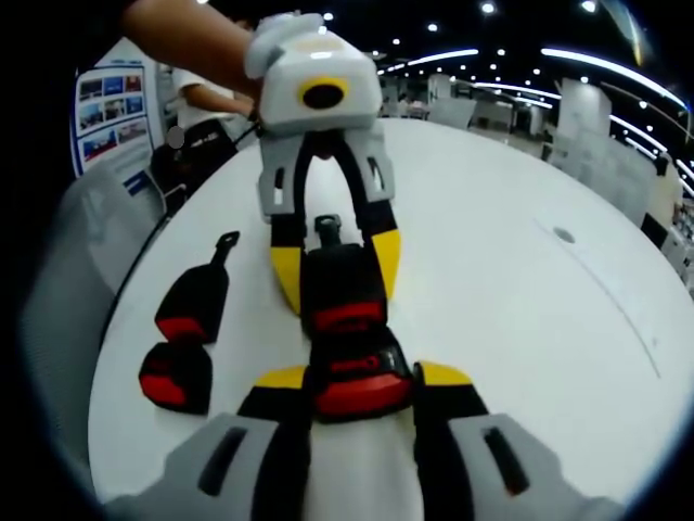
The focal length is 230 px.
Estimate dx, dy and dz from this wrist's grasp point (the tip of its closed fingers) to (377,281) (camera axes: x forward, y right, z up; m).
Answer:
(0.015, 0.009, 0.052)

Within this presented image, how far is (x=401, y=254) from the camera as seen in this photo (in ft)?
0.675

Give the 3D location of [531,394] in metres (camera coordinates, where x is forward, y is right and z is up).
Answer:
(0.095, 0.111, -0.081)

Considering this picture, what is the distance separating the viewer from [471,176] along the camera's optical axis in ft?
1.248

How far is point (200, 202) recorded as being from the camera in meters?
0.365

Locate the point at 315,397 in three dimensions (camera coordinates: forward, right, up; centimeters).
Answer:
(9.0, -1.9, -6.0)

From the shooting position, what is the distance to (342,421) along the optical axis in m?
0.102

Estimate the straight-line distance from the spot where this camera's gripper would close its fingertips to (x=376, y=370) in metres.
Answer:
0.034

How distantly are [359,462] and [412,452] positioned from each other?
0.027m

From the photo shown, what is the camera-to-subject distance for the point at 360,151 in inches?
5.50

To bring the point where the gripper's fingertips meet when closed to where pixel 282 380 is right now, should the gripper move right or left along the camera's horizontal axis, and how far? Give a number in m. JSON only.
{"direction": "left", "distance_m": 0.036}

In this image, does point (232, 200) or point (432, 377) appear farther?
point (232, 200)

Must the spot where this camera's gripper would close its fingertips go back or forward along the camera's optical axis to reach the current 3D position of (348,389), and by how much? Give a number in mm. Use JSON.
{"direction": "back", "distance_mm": 35}

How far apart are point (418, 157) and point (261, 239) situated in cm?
40.8

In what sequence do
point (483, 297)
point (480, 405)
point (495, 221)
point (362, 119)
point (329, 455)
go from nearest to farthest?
1. point (480, 405)
2. point (329, 455)
3. point (362, 119)
4. point (483, 297)
5. point (495, 221)

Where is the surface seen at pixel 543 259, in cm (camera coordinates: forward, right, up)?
(18.9, 20.5, 0.6)

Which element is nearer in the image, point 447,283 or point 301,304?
point 301,304

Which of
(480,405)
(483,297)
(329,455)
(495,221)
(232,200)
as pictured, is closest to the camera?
(480,405)

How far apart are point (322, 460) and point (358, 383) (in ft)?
0.168

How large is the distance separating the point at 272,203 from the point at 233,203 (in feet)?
0.831

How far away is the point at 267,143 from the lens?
12.7 cm

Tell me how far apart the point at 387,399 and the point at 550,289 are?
0.609 ft

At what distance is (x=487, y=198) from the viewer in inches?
11.98

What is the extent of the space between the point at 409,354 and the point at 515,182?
45.2 cm

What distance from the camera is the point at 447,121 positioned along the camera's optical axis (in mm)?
1202

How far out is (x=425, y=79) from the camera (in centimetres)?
432.7

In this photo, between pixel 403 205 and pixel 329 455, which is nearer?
pixel 329 455
